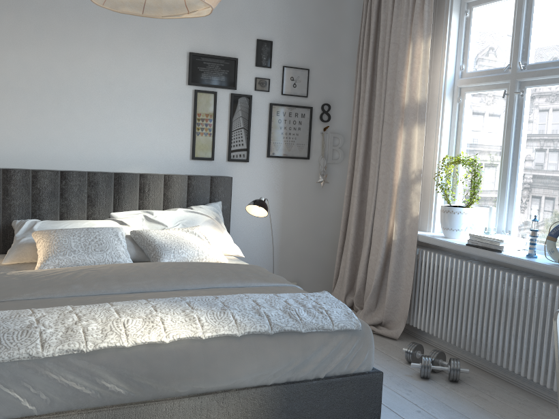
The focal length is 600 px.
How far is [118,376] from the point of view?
83.7 inches

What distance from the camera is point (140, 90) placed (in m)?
4.22

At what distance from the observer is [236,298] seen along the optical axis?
262 cm

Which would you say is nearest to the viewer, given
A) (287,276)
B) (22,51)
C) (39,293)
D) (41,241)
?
(39,293)

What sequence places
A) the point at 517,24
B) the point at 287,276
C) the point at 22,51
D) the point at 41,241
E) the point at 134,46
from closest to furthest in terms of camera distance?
the point at 41,241 → the point at 517,24 → the point at 22,51 → the point at 134,46 → the point at 287,276

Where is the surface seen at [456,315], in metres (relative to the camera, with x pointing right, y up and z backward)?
(1.10, -0.66, -3.74)

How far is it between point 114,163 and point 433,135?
7.25 feet

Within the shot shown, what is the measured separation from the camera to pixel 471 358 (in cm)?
375

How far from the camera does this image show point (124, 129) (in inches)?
166

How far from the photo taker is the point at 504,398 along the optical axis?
10.6 feet

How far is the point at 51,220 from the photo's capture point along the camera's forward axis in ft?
12.8

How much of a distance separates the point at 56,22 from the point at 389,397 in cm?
309

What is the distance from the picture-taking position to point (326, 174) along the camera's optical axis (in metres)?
4.85

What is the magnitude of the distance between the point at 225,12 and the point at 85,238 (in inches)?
78.7

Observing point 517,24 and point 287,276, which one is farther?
point 287,276

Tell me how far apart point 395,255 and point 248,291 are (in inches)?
58.1

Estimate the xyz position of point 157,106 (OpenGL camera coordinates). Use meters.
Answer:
(-0.86, 0.72, -4.28)

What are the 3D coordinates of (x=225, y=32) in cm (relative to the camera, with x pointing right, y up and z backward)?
(-39, 129, -443)

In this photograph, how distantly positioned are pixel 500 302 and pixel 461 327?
0.44m

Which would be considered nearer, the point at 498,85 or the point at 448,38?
the point at 498,85

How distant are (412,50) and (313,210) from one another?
4.98ft

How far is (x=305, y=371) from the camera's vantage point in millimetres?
2458

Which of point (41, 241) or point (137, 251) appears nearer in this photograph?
point (41, 241)
